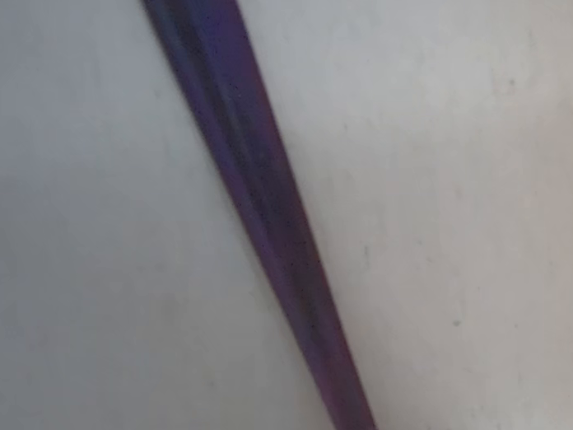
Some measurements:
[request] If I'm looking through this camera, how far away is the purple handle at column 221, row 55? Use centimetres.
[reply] 9.1 centimetres.
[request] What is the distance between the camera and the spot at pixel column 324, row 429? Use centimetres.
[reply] 9.0 centimetres.
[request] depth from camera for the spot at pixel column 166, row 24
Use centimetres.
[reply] 9.2 centimetres.
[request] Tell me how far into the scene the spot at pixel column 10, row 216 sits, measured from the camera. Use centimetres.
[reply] 9.6 centimetres.
